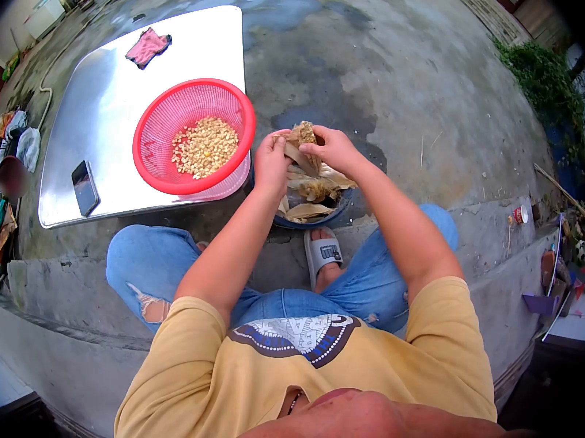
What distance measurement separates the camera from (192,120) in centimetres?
45.5

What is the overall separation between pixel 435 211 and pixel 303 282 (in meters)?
0.501

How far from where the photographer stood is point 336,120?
3.453 feet

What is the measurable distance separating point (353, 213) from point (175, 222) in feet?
2.678

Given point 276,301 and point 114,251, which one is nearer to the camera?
point 114,251

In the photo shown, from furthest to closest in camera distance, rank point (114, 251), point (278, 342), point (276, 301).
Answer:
point (276, 301) > point (114, 251) > point (278, 342)

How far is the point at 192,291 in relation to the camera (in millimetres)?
306

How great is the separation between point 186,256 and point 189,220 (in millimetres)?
665

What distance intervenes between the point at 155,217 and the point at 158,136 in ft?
2.146

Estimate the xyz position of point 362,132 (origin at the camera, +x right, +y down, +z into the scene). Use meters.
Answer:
(0.372, -0.449, 1.072)

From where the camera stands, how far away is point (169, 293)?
319mm

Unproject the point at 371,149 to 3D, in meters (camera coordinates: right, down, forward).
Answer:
(0.404, -0.349, 1.062)

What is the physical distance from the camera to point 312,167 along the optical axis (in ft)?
1.658

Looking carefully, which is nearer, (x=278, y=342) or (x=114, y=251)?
(x=278, y=342)

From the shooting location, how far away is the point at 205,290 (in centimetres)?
30.7

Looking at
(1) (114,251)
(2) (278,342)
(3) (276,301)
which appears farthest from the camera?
(3) (276,301)

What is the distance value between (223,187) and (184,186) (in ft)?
0.381

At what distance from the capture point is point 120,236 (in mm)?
292

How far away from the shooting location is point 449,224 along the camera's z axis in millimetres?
360

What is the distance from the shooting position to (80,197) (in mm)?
393

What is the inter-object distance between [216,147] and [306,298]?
1.186 ft

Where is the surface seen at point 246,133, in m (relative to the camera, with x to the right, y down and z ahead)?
(-0.082, -0.153, 0.379)
